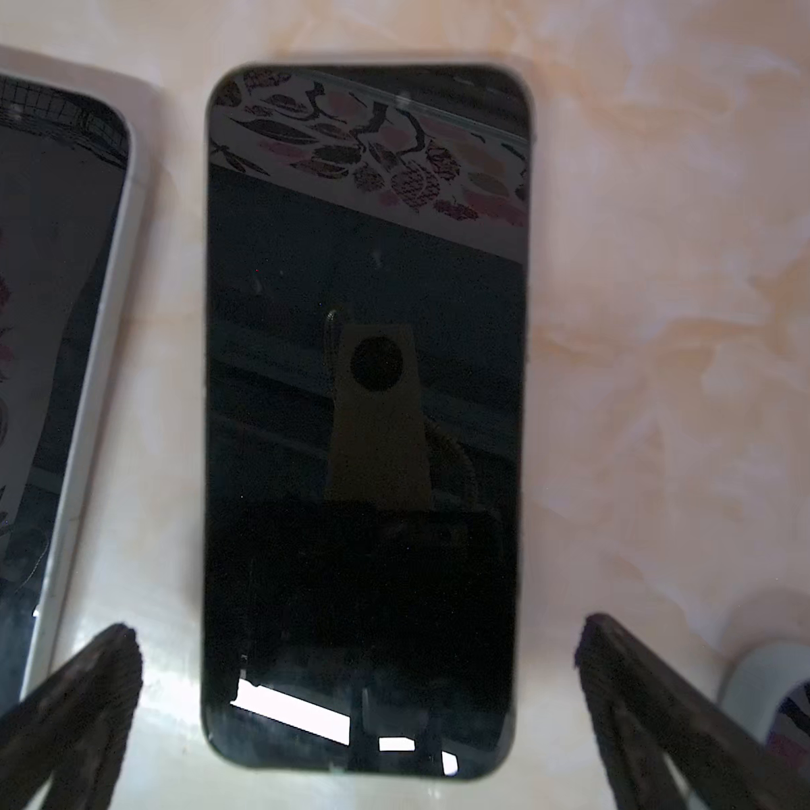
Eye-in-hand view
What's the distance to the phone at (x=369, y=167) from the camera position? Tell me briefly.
About 9.8cm.
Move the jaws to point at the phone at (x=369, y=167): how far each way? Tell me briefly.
Correction is 0.4cm right and 8.3cm up.
